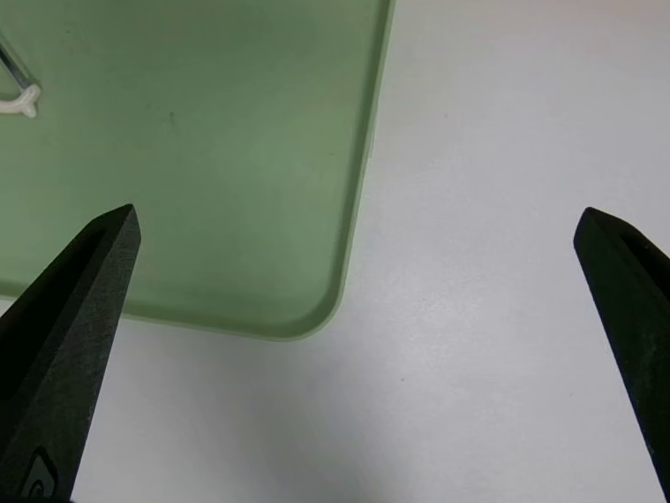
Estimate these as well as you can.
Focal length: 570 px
the tray at (x=222, y=64) depth estimate (inches): 12.2
pixel (x=549, y=341) camera distance (inches): 13.9
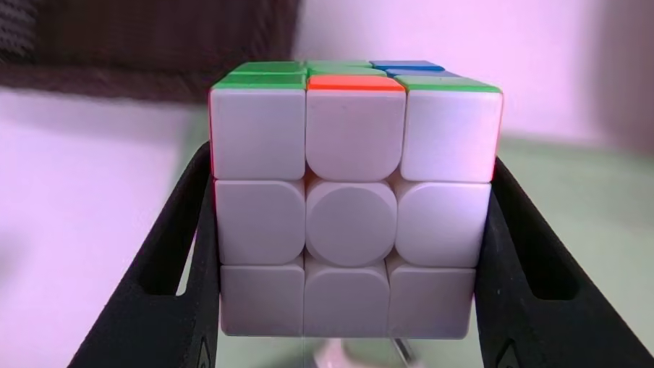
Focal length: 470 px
the multicoloured puzzle cube at (x=351, y=212) depth estimate (inches): 4.1
pixel (x=531, y=49) camera distance (inches): 12.9
